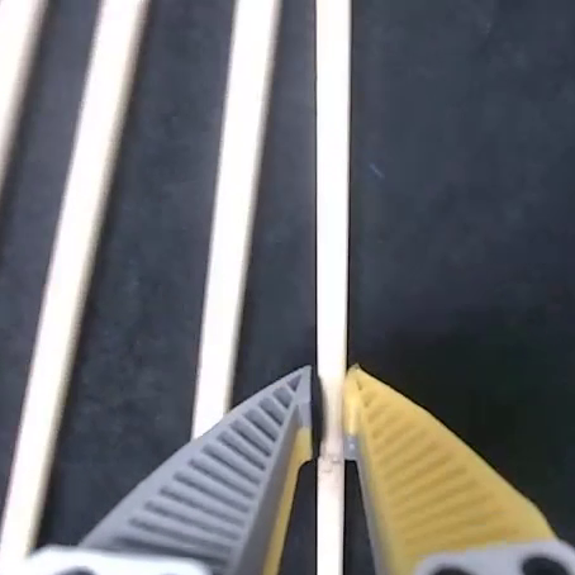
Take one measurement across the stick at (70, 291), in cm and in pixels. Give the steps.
Actual size ≈ 1.0 cm
Edge pixels: (46, 286), (85, 295)
Size in the image = √((85 - 46)² + (295 - 286)²) = 40 px
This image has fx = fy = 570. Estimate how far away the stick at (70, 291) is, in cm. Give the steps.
Depth = focal length · actual size / size in the image = 570 · 1.0 / 40 = 14.2 cm
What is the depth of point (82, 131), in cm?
13.6
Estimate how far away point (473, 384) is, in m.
0.145
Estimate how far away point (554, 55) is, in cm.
12.9
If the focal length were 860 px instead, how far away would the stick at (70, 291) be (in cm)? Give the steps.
Depth = focal length · actual size / size in the image = 860 · 1.0 / 40 = 21.5 cm
